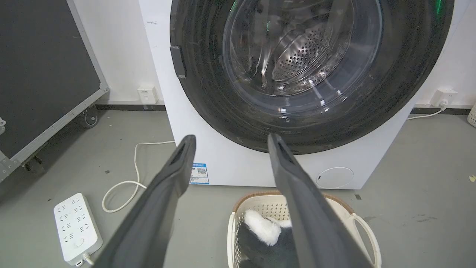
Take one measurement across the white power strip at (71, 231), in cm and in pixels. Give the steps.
Physical size ≈ 11.4 cm
Edge pixels: (58, 235), (96, 225)
Size in pixels = √((96 − 58)² + (235 − 225)²) = 39 px
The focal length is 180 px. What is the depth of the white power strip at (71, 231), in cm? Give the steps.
Depth = focal length × physical size ÷ size in pixels = 180 × 11.4 ÷ 39 = 52.6 cm
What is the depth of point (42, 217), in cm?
58.5
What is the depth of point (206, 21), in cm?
32.6
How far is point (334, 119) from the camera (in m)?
0.41
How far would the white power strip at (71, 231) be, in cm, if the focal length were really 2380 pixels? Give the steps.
Depth = focal length × physical size ÷ size in pixels = 2380 × 11.4 ÷ 39 = 695.7 cm
